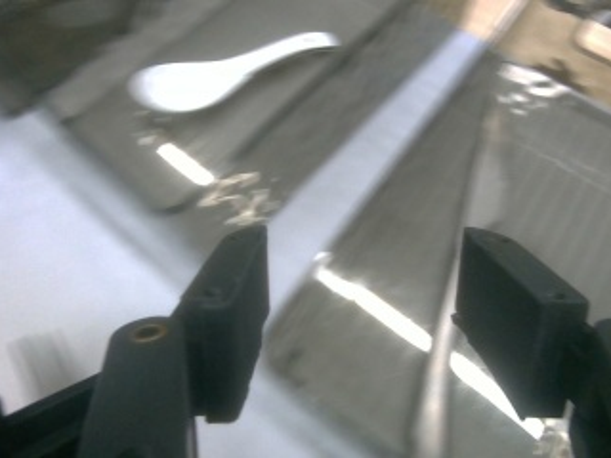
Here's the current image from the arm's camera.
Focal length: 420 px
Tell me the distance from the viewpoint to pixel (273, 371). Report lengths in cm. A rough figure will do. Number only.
21
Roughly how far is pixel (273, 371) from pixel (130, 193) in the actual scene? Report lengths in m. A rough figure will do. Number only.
0.14
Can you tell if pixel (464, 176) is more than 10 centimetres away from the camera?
Yes
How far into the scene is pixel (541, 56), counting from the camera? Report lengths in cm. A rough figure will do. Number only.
27
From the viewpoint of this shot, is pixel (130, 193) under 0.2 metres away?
No
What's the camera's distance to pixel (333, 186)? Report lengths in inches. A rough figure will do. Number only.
10
